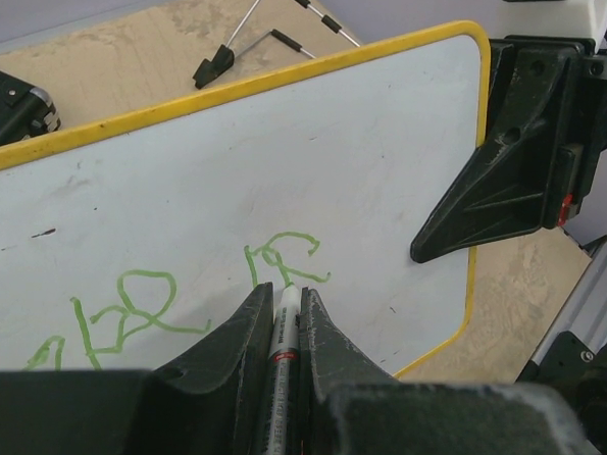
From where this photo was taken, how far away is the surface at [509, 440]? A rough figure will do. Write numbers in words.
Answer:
three centimetres
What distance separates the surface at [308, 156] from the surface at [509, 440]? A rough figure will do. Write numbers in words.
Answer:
fourteen centimetres
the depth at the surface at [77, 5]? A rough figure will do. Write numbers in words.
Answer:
fifty-four centimetres
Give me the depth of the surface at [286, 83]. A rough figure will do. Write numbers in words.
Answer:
fifteen centimetres
